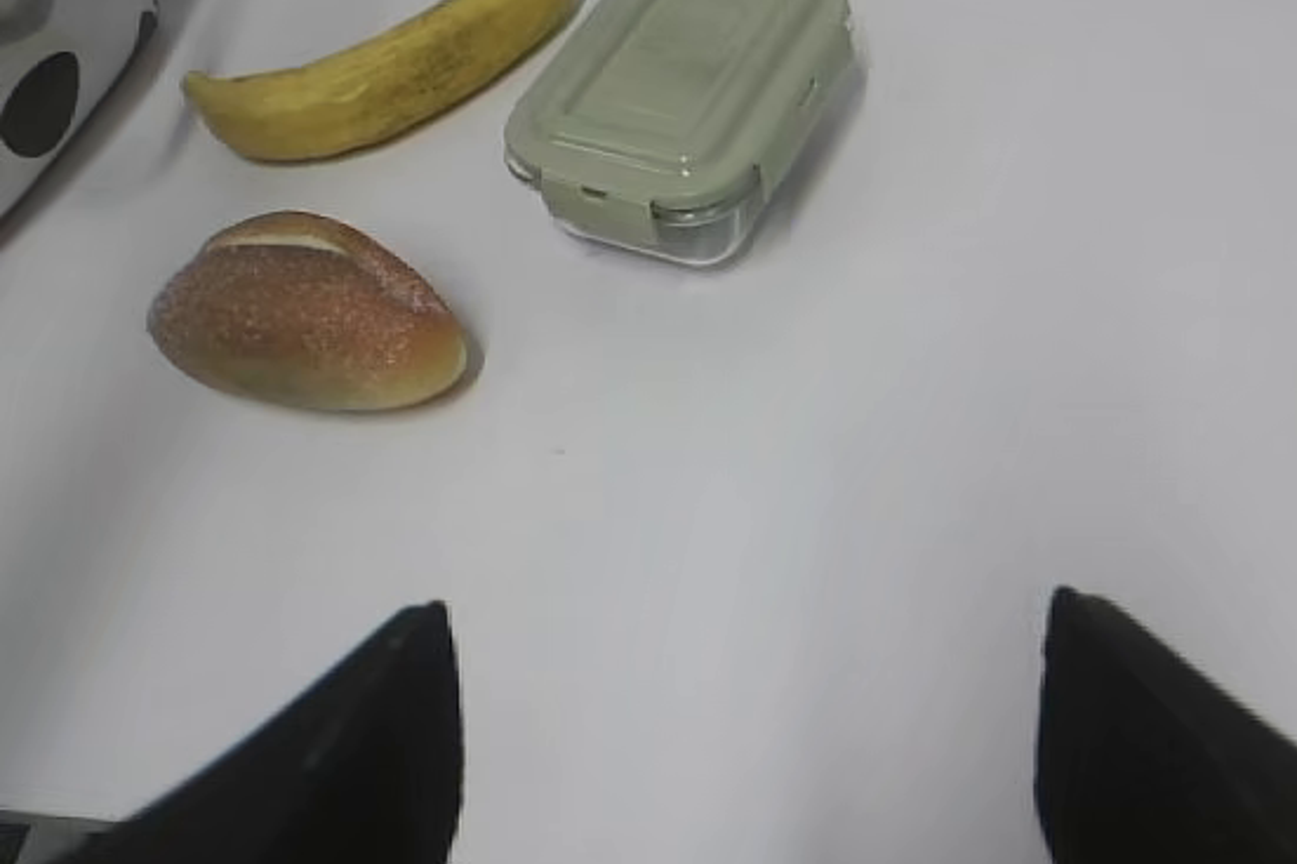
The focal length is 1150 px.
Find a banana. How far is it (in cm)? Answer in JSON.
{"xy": [375, 71], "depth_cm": 49.6}
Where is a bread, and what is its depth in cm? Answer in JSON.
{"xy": [309, 311], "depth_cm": 39.0}
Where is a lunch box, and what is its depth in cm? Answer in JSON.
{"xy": [681, 95], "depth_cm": 42.9}
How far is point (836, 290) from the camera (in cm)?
44.6
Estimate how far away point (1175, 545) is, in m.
0.369
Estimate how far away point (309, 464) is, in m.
0.423
